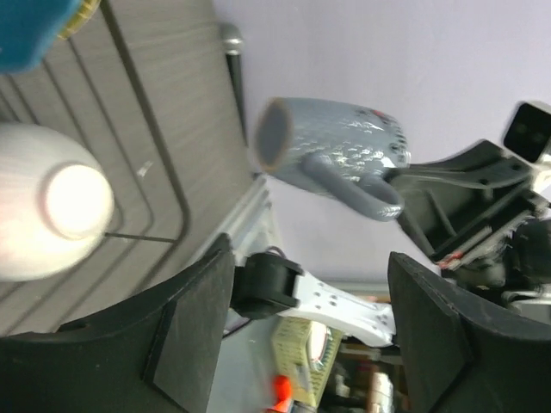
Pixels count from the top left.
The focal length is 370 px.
1. Is the small grey-blue mug seen at (329, 145) right of the gripper or left of it?
Should be right.
2. From where this photo was taken, how far away is the small grey-blue mug seen at (329, 145)?
Roughly 227 mm.
